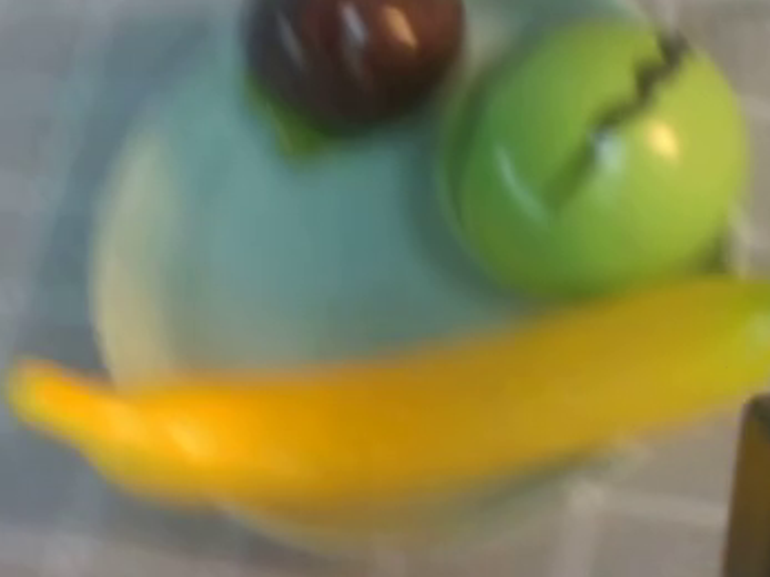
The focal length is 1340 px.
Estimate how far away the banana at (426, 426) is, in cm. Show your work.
True size ≈ 3.8 cm
Endpoints: (417, 350), (435, 495)
Size in the image = √((435 - 417)² + (495 - 350)²) = 146 px
Distance = focal length · true size / size in the image = 1340 · 3.8 / 146 = 34.9 cm
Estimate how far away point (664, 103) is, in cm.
32.2
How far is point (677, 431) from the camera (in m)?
0.356
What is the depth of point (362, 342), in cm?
39.0
